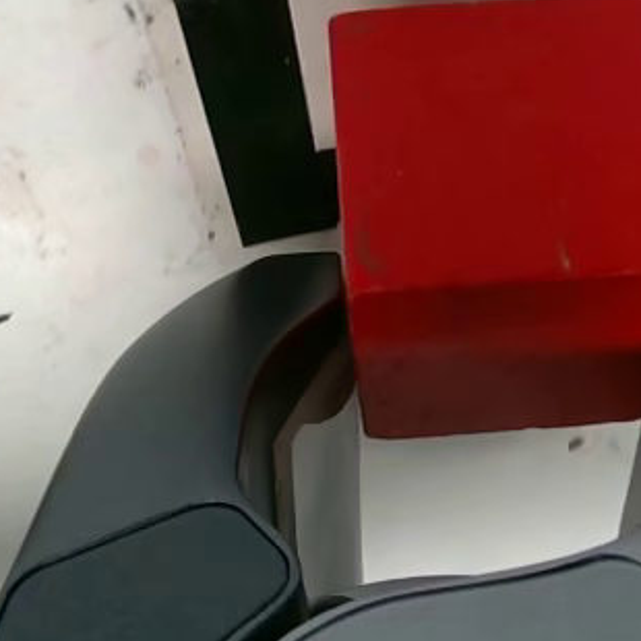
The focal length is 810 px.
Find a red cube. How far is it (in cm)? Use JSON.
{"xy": [540, 230], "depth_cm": 8.1}
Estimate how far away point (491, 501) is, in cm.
25.1
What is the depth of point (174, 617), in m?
0.067
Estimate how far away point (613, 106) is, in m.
0.088
